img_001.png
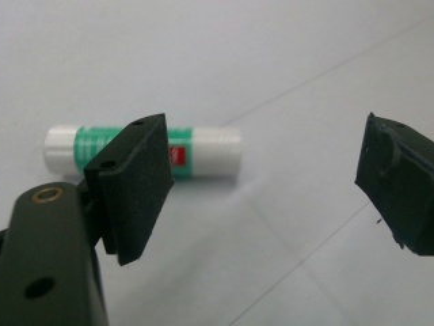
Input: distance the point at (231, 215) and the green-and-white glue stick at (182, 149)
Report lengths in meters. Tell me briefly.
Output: Around 0.04 m.
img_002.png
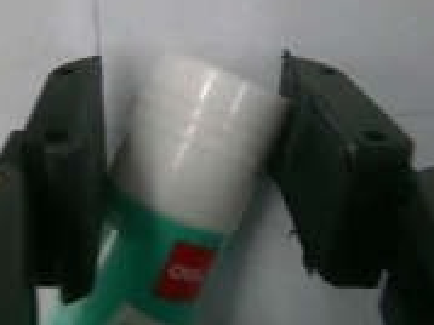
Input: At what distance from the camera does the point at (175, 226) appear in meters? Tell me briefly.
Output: About 0.09 m from the camera.
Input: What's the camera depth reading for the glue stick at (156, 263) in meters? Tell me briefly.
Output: 0.09 m from the camera.
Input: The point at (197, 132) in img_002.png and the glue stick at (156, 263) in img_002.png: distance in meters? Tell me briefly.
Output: About 0.02 m apart.
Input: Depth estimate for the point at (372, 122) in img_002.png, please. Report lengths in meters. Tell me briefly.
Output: About 0.08 m.
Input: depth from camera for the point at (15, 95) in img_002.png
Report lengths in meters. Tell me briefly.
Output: About 0.11 m from the camera.
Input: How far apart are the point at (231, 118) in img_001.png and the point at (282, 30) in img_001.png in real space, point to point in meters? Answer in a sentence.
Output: The distance is about 0.11 m.
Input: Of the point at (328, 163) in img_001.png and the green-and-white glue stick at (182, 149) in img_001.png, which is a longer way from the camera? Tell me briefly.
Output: the point at (328, 163) in img_001.png
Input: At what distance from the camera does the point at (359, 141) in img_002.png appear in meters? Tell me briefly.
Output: 0.07 m or so.
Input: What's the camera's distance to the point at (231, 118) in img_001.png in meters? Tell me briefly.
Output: Somewhere near 0.20 m.
